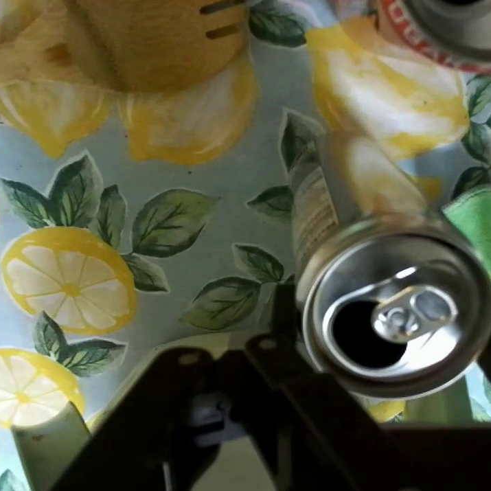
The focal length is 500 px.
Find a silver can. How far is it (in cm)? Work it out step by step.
Pixel: (395, 294)
Edges: (303, 338), (438, 213)
Apparent size = sqrt((438 - 303)^2 + (338 - 213)^2) = 184 px
True size ≈ 5.1 cm
Depth = focal length * true size / apparent size = 500 * 5.1 / 184 = 13.9 cm
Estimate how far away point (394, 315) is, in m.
0.13
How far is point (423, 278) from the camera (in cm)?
13.3
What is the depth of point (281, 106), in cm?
26.5
